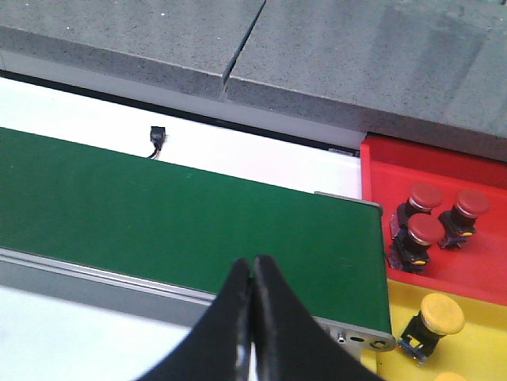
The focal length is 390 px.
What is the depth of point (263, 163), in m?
0.57
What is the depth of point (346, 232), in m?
0.41
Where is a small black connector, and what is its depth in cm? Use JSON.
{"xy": [157, 135], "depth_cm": 56.6}
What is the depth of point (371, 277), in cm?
37.3
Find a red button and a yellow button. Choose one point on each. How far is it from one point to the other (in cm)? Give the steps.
Red button: pixel (425, 226), depth ≈ 41.6 cm
Yellow button: pixel (442, 313), depth ≈ 34.5 cm
Gap in the image plane ≈ 7.0 cm
Depth gap = 41.6 − 34.5 = 7.1 cm
Distance = √(gap in the image plane² + depth gap²) = √(7.0² + 7.1²) = 10.0 cm
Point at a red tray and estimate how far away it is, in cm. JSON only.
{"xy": [472, 271], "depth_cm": 47.7}
